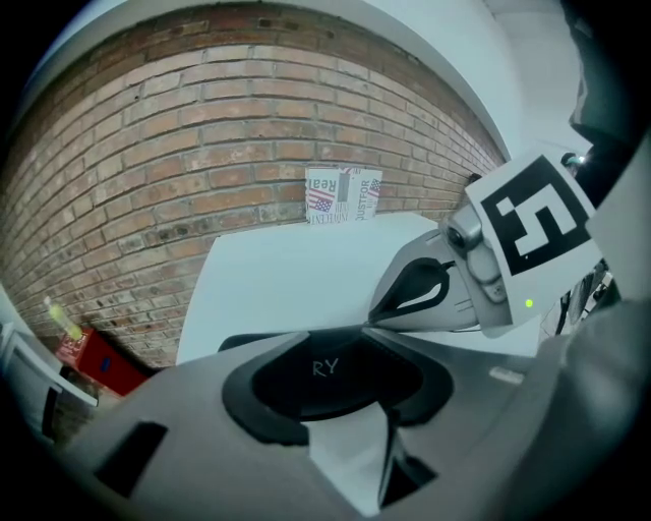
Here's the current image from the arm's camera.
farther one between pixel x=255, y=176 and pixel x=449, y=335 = pixel x=255, y=176
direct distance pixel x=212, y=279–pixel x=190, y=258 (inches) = 10.3
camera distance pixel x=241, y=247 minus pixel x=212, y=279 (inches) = 3.9
